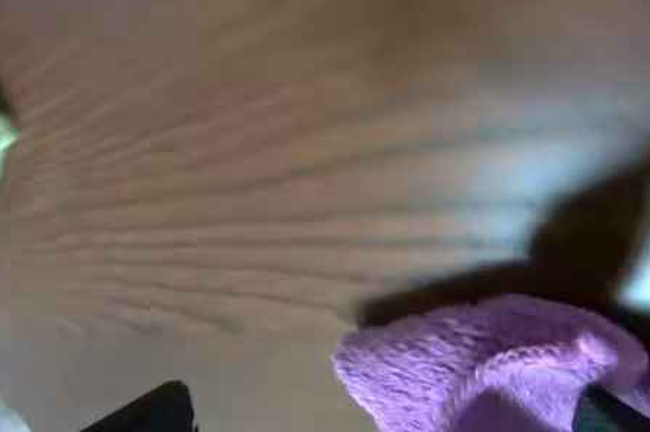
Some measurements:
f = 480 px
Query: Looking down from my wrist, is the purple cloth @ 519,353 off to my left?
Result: No
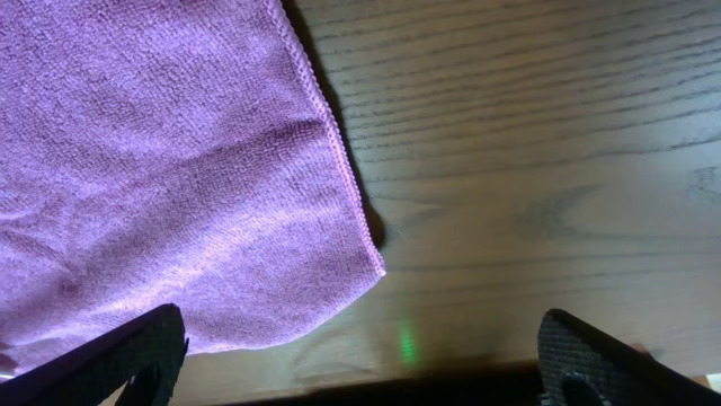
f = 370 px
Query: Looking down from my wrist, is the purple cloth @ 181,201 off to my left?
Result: Yes
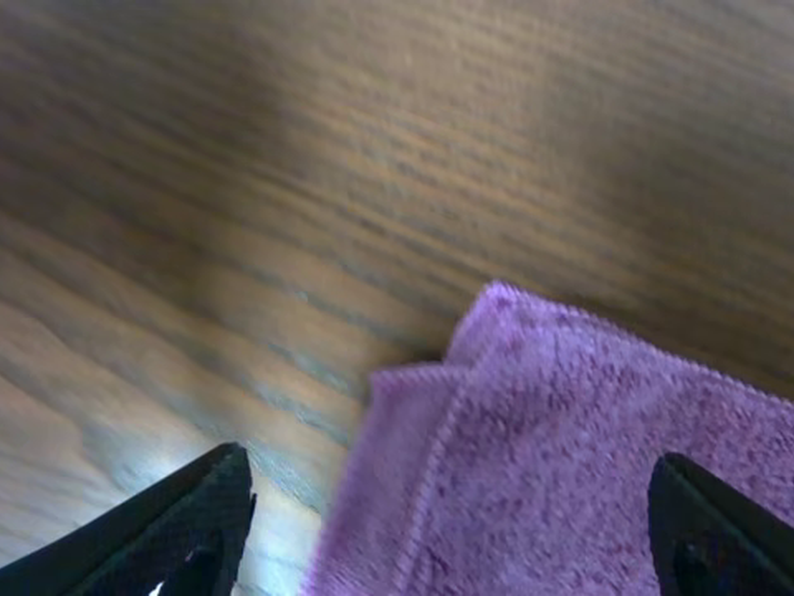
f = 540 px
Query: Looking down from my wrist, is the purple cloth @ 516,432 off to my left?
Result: No
